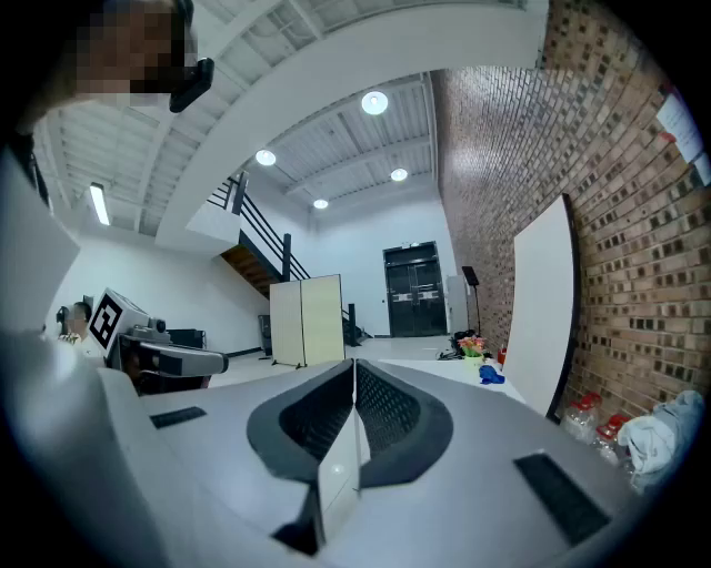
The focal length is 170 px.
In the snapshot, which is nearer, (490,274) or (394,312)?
(490,274)

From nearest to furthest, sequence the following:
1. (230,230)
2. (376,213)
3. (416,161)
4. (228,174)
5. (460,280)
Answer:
1. (228,174)
2. (230,230)
3. (460,280)
4. (416,161)
5. (376,213)

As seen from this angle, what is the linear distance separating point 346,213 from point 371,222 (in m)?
1.291

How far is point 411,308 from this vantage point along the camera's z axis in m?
5.627

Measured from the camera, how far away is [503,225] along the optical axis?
1643 millimetres

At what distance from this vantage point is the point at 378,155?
454.4cm

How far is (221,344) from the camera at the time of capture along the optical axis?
3287 millimetres

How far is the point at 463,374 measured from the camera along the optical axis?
0.758m

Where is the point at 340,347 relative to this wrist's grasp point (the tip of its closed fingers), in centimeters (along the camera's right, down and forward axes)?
(-27.3, 119.1, 277.9)

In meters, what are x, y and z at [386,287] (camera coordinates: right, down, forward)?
(1.087, 0.318, 5.974)

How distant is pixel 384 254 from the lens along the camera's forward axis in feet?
20.253

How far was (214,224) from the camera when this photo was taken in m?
2.387

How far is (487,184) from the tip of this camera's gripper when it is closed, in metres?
2.862

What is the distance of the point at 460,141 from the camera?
216.3 cm

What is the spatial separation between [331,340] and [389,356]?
1.539 metres

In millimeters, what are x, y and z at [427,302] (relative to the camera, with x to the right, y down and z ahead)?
(2438, 798, 5446)

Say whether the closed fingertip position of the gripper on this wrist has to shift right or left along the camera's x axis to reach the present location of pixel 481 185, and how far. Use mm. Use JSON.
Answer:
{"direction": "right", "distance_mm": 1917}

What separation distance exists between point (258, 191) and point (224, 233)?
300.9 cm

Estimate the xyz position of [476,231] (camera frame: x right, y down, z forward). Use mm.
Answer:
(2287, -913, 2729)

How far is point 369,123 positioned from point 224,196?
422.7 cm

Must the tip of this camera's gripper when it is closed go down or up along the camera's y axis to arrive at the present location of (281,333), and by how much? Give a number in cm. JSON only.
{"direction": "down", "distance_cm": 112.2}

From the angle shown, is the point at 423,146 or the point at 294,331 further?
the point at 423,146

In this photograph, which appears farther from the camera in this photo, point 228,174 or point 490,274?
point 490,274

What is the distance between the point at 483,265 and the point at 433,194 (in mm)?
4369

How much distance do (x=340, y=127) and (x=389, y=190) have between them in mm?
3095

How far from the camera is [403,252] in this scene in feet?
19.575

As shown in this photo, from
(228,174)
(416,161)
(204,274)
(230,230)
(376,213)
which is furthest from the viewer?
(376,213)
